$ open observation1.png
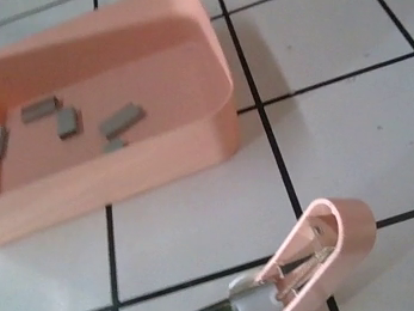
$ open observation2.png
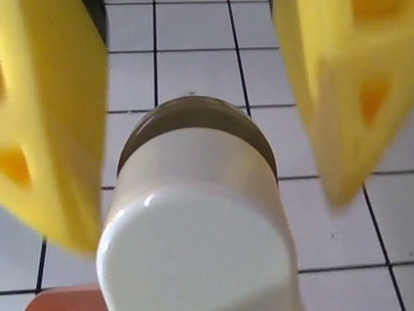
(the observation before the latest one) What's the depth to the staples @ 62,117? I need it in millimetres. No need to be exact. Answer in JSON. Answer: {"result_mm": 319}
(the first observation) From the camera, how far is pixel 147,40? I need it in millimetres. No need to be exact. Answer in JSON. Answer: {"result_mm": 333}
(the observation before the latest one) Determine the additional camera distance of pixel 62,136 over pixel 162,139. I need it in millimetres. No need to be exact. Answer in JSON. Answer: {"result_mm": 78}
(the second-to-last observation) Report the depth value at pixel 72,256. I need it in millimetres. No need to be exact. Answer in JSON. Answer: {"result_mm": 256}
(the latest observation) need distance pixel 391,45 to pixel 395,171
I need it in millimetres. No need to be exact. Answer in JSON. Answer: {"result_mm": 423}
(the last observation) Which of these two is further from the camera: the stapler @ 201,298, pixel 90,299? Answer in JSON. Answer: {"result": "pixel 90,299"}
